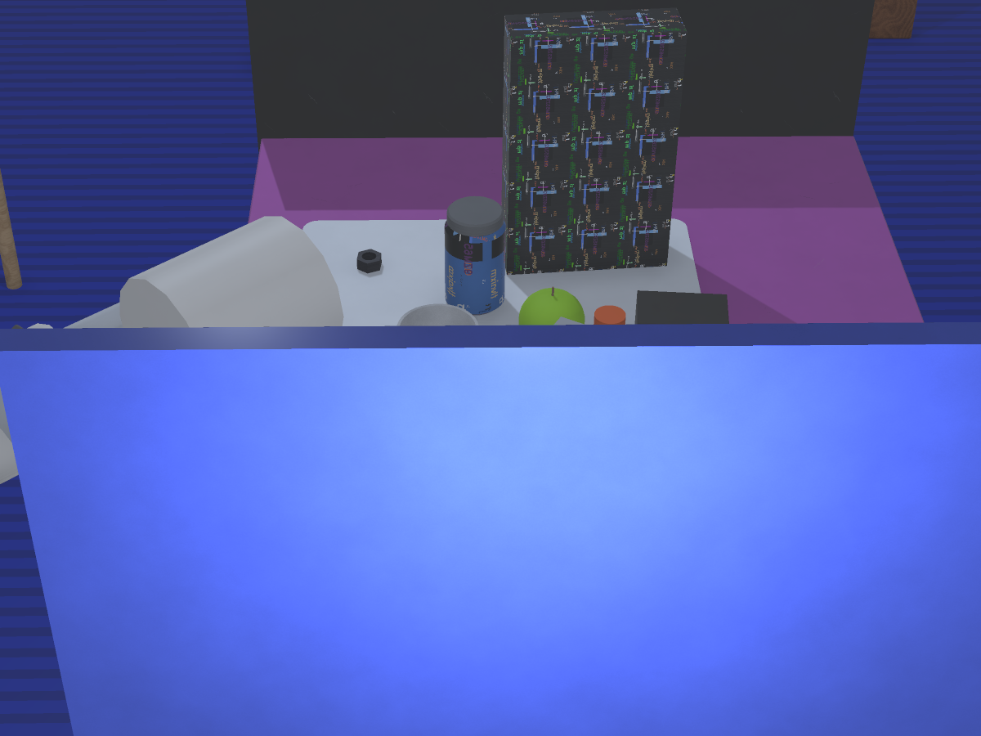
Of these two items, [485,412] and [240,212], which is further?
[240,212]

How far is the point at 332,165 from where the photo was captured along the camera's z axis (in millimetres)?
2103

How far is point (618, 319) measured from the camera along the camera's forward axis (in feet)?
5.317

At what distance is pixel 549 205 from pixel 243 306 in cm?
80.9

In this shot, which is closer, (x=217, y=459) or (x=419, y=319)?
(x=217, y=459)

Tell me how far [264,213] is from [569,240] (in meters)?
0.374

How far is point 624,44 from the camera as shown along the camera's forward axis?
175.6 centimetres

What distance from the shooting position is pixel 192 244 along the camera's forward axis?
10.698 feet

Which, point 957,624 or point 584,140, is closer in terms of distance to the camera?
point 957,624

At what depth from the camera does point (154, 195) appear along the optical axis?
339.9 centimetres

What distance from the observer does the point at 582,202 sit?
1867 mm

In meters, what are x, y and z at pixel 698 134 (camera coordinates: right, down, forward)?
(0.268, -0.301, 2.214)

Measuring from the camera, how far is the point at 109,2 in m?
4.070

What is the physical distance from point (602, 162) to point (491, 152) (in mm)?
319

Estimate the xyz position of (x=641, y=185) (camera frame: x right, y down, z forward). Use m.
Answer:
(0.163, -0.198, 1.862)

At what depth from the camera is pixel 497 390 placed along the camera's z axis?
93.7 centimetres

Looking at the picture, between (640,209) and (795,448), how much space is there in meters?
0.940
